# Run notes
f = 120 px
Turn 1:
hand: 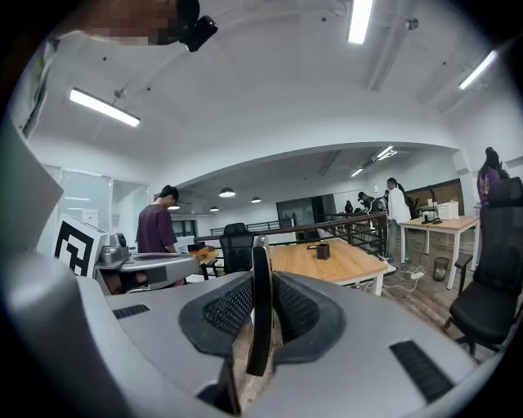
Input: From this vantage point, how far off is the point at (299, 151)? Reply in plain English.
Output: I'd say 1.94m.
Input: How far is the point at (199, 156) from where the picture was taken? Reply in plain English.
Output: I'd estimate 2.37m.
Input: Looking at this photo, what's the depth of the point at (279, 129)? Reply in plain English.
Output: That's 2.00m.
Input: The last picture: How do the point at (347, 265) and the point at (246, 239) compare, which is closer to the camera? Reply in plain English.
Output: It looks like the point at (347, 265) is nearer.
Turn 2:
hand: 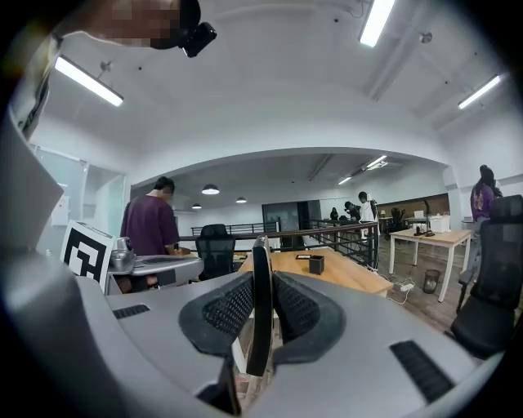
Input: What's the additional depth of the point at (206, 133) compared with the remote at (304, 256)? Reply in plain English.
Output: About 0.68m further away.
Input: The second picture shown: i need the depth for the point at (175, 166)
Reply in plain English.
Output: It's about 1.97m away.
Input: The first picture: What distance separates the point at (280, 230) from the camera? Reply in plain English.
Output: That's 1.96m.
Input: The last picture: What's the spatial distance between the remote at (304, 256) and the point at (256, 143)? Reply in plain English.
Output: 1.74m
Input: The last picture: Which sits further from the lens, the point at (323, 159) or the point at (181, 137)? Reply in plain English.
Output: The point at (323, 159) lies farther out.
